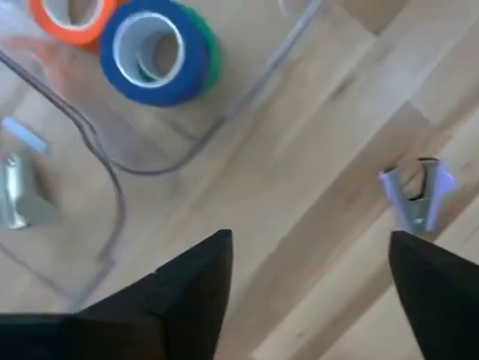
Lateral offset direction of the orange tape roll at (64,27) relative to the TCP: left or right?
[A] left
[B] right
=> A
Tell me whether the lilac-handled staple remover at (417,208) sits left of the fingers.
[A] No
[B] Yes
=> A
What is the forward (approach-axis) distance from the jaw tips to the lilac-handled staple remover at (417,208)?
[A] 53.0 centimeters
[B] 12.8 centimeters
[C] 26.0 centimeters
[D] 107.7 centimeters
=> B
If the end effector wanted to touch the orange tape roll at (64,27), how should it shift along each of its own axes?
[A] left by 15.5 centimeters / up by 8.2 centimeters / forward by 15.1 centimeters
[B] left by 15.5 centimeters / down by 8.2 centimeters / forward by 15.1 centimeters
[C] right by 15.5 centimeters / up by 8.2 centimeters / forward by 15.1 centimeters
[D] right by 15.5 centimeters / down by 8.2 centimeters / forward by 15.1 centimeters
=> A
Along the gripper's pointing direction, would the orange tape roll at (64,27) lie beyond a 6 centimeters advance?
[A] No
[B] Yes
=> B
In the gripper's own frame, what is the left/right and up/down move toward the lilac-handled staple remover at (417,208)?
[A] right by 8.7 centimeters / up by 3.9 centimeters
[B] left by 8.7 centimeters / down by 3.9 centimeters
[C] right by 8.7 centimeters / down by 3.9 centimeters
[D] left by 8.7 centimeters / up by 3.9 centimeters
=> C
